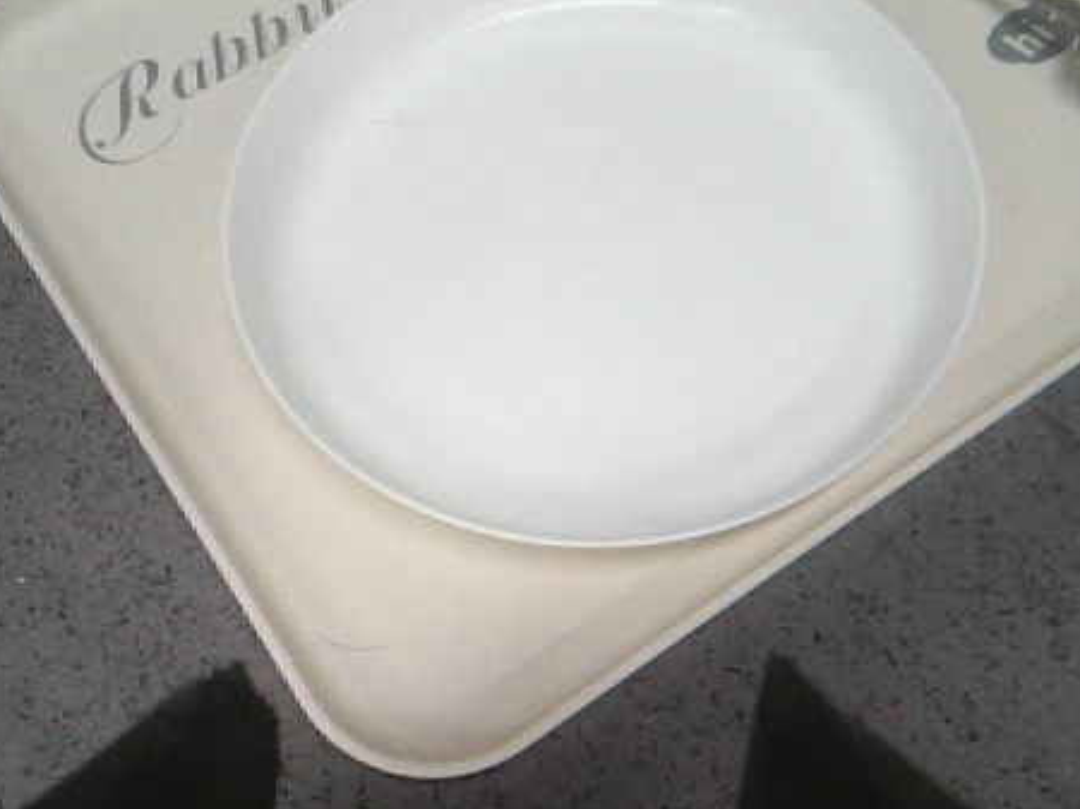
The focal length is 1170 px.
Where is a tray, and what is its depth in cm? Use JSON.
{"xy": [97, 94], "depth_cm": 33.7}
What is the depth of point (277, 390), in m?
0.272
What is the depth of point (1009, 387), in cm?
28.0
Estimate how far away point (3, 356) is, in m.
0.304
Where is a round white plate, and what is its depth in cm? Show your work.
Position in the image: (603, 255)
Edges: (226, 259), (980, 259)
Span in pixels = 980 − 226 = 754 px
Physical span ≈ 18.2 cm
Depth = focal length × physical span / span in pixels = 1170 × 18.2 / 754 = 28.2 cm
